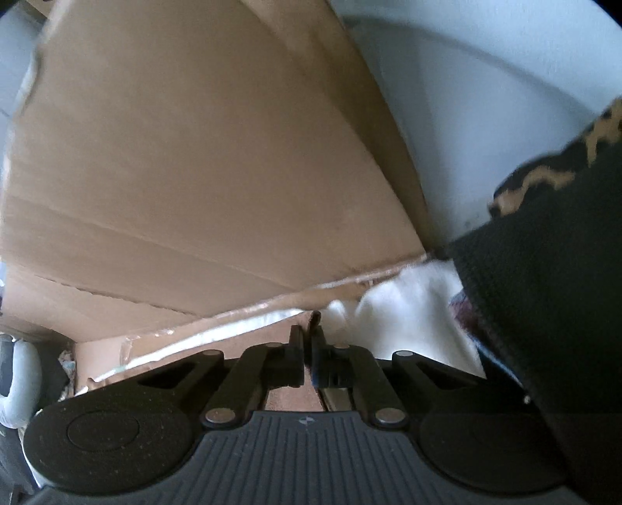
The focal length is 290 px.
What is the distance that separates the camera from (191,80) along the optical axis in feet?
0.20

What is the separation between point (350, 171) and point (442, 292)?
95mm

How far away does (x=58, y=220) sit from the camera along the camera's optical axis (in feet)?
0.33

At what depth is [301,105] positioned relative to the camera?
0.07m

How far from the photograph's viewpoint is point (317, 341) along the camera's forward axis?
11.2 cm

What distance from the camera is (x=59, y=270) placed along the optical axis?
14.7 centimetres

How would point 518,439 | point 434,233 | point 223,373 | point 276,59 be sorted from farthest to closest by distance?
point 434,233
point 223,373
point 276,59
point 518,439

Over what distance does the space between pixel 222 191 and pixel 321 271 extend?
93mm

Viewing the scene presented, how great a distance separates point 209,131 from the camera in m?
0.08

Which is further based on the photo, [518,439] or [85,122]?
[85,122]

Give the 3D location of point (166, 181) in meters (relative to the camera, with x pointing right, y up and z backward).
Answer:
(-0.051, 0.028, -0.095)

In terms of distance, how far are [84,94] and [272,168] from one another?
6.9 cm

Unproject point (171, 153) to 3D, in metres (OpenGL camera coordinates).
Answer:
(-0.044, 0.035, -0.084)

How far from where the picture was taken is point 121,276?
0.17 m

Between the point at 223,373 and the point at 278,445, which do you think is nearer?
the point at 278,445

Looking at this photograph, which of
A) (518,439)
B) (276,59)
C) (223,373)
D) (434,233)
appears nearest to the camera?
(518,439)

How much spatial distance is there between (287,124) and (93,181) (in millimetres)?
76

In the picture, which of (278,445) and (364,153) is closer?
(278,445)

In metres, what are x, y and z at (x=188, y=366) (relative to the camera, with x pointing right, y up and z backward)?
(-0.036, -0.033, -0.080)

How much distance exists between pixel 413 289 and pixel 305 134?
11.7 centimetres

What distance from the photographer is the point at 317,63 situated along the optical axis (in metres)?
0.07

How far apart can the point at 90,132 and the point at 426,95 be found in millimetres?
130

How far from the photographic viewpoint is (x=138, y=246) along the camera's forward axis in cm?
13.2
